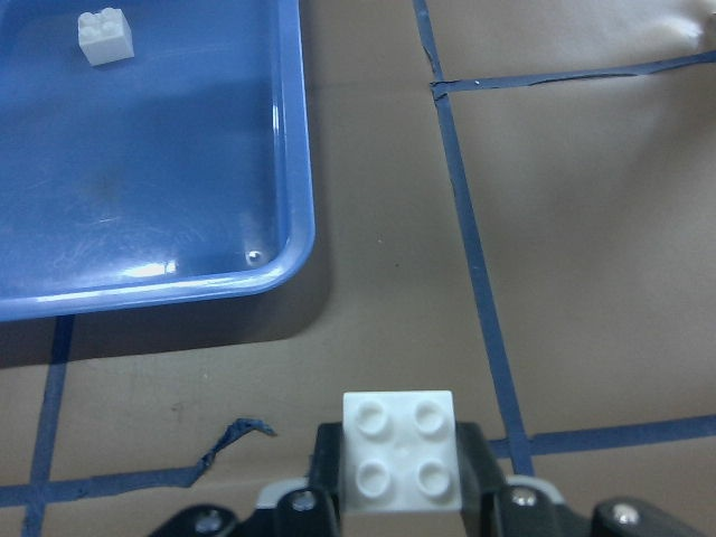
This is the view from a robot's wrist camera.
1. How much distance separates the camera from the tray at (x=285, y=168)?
11.7 inches
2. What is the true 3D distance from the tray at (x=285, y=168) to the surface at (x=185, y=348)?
4.5 inches
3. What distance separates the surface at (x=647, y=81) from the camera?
14.2 inches
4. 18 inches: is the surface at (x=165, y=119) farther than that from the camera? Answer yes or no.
No
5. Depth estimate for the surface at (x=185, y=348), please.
11.2 inches
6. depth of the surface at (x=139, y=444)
10.3 inches
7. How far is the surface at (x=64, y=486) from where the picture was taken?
10.0 inches
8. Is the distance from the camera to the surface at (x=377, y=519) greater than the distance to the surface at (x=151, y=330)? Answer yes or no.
No
